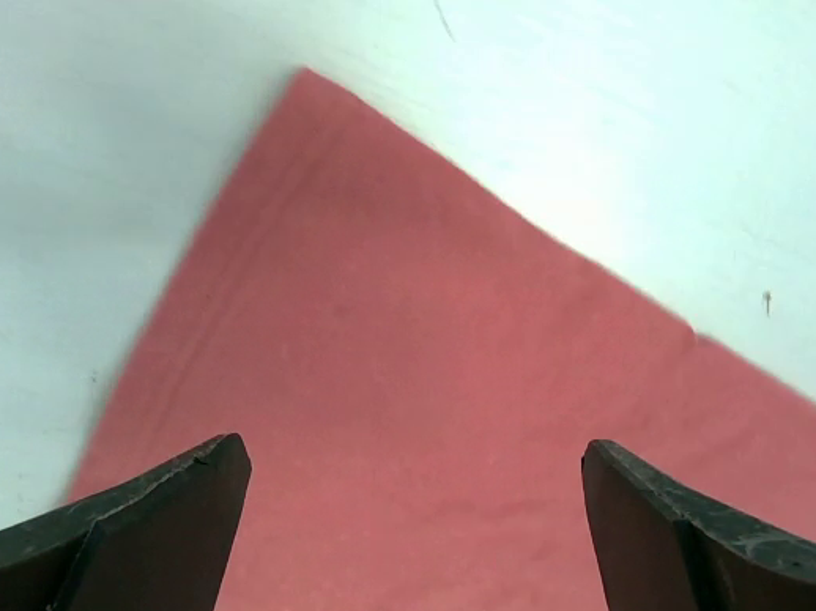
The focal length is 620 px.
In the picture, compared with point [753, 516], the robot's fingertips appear higher.
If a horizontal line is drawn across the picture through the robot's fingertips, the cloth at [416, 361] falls above it.
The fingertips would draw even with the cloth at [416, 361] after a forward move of 7.8 centimeters.
